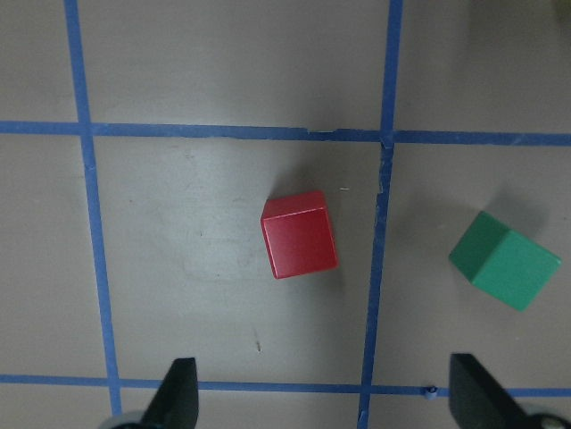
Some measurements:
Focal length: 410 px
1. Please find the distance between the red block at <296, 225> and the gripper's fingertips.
The fingertips are 14.3 cm from the red block at <296, 225>.
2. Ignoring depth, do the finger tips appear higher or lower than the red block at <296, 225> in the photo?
The finger tips are lower in the photo.
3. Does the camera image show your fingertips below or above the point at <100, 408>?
In the camera image, the fingertips are above the point at <100, 408>.
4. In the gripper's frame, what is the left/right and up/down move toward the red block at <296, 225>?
The alignment correction needed for the red block at <296, 225> in the gripper's own frame is 0.7 cm to the left and 3.5 cm up.
